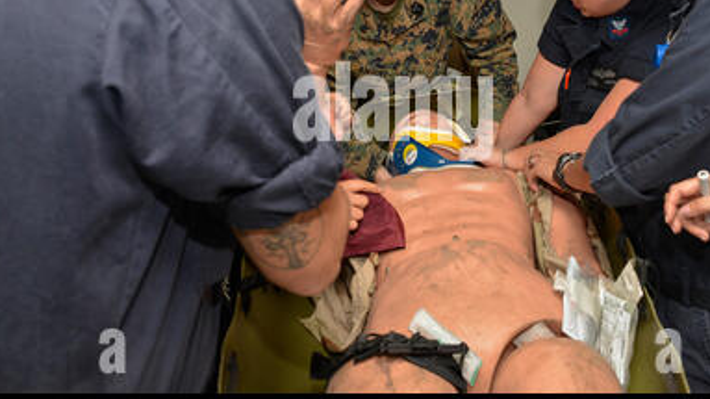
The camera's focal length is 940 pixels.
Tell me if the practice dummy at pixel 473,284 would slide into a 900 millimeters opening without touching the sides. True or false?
True
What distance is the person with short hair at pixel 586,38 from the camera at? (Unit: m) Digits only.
2.222
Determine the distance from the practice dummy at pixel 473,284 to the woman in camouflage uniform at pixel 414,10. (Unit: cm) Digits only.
106.0
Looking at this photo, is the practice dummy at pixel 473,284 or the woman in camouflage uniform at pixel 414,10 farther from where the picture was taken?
woman in camouflage uniform
